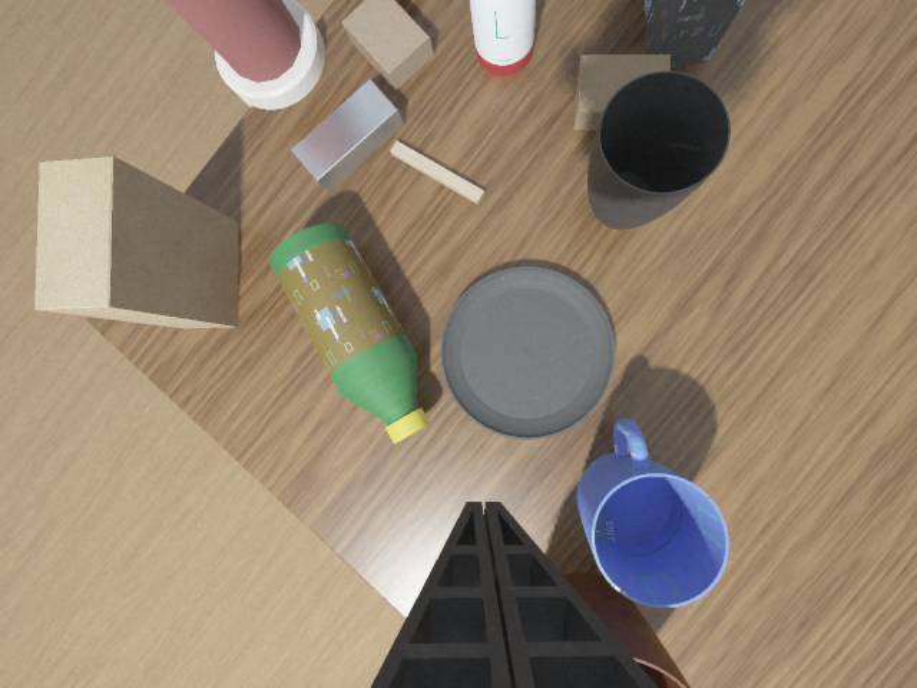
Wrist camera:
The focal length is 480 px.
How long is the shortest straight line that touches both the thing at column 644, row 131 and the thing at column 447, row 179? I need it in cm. 8.0
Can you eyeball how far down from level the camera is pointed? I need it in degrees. 82
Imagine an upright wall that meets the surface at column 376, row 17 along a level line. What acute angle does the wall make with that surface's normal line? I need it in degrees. 0
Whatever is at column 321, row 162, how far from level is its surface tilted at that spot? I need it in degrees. 1
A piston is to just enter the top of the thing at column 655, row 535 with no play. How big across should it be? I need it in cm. 7.2
